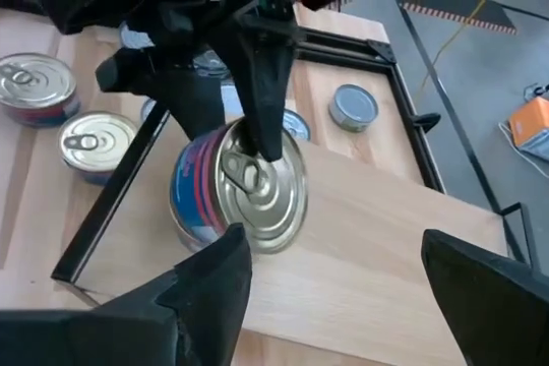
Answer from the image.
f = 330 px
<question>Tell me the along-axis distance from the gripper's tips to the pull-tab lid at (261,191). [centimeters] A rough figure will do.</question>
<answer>9 centimeters</answer>
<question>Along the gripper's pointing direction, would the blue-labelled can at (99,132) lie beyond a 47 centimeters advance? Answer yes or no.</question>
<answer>no</answer>
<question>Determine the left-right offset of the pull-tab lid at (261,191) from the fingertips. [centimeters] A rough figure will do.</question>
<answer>4 centimeters left</answer>
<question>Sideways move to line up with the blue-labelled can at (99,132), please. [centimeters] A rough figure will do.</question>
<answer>26 centimeters left</answer>
